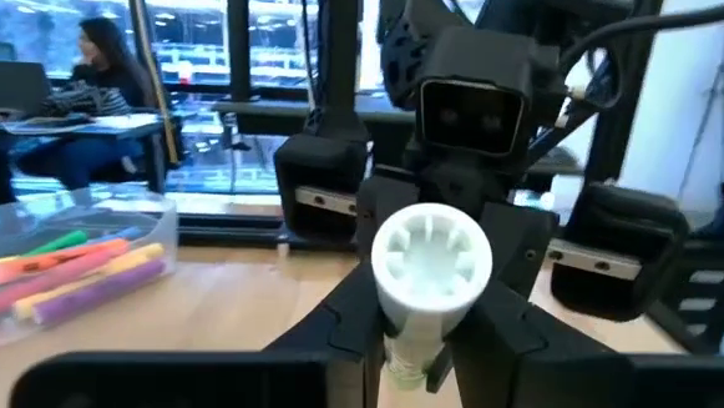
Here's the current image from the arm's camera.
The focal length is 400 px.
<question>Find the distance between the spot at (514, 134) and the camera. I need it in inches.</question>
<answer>6.7 inches</answer>
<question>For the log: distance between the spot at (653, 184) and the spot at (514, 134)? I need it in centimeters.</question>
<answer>296.9 centimeters</answer>
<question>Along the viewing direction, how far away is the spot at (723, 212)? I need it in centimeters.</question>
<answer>52.8 centimeters</answer>
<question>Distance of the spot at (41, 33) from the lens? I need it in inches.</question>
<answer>105.1 inches</answer>
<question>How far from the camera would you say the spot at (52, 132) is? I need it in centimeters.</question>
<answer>157.4 centimeters</answer>
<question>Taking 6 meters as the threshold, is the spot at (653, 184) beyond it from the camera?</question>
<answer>no</answer>
